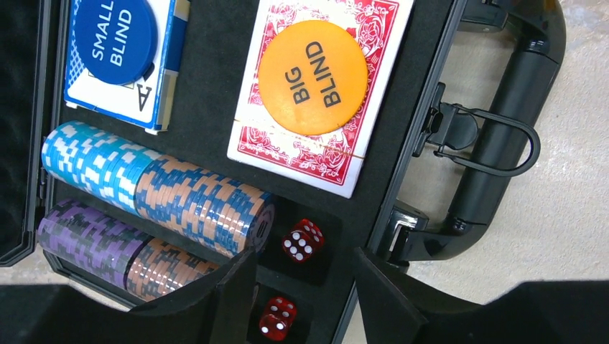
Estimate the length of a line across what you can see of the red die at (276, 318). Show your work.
Real span ≈ 1.8 cm
Edge pixels: (264, 312), (291, 325)
Span in pixels = √((291 − 264)² + (325 − 312)²) = 30 px
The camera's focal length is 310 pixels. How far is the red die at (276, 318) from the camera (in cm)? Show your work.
Distance from the camera = focal length × real span / span in pixels = 310 × 1.8 / 30 = 18.6 cm
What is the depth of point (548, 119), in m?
0.17
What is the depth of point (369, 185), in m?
0.14
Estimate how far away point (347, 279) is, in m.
0.16
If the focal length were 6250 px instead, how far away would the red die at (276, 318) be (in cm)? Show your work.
Distance from the camera = focal length × real span / span in pixels = 6250 × 1.8 / 30 = 375.0 cm
